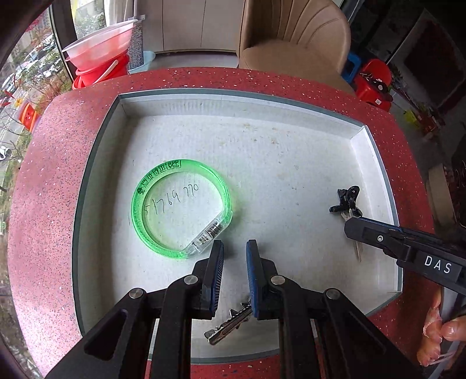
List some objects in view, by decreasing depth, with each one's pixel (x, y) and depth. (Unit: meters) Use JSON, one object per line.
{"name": "white cardboard tray", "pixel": [283, 163], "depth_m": 0.166}
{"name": "black claw clip", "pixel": [348, 197], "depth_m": 0.152}
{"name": "green bracelet", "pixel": [222, 220], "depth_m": 0.126}

